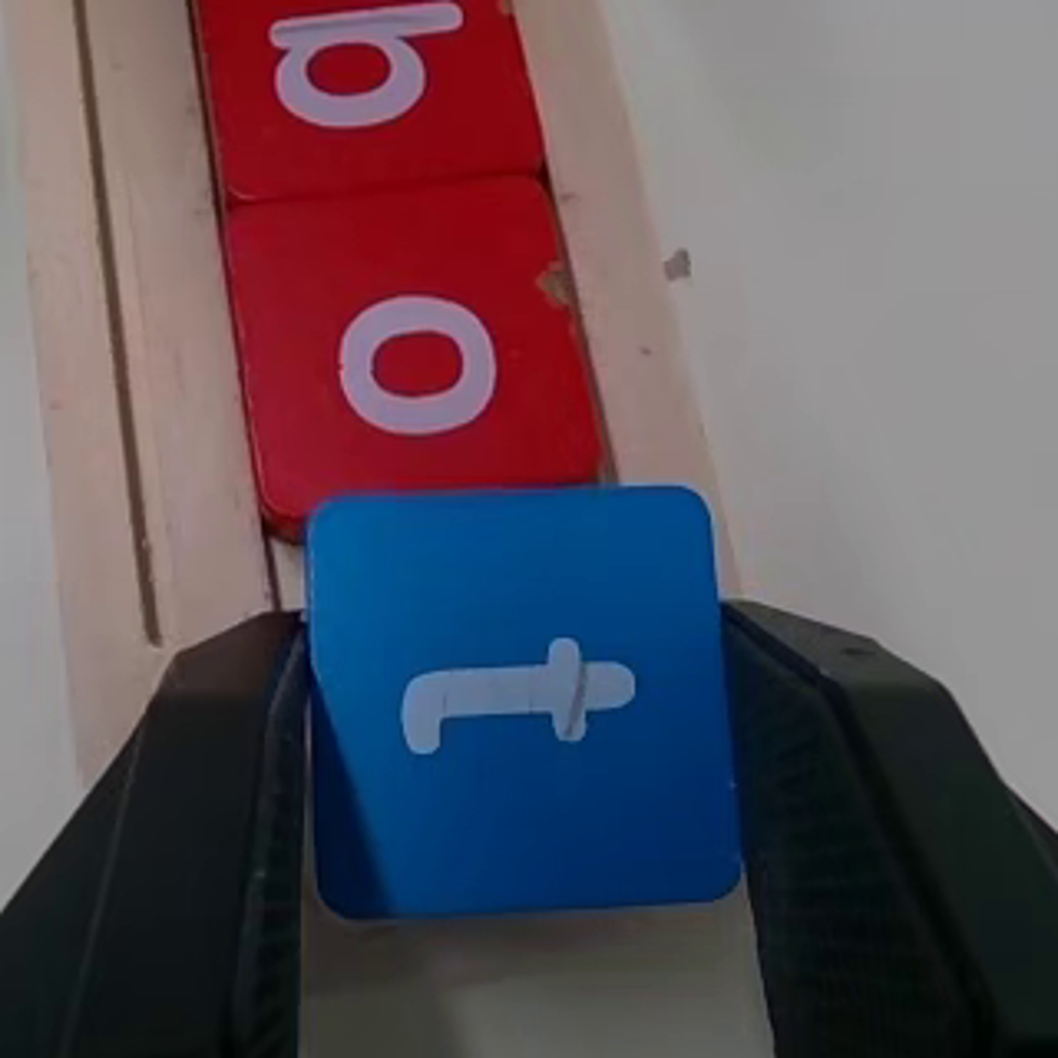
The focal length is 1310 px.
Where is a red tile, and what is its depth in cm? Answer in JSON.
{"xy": [355, 34], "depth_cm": 11.2}
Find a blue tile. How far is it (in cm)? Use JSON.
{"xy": [517, 662], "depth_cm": 9.0}
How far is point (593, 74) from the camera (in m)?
0.127
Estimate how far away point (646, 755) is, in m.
0.089
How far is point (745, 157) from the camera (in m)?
0.128
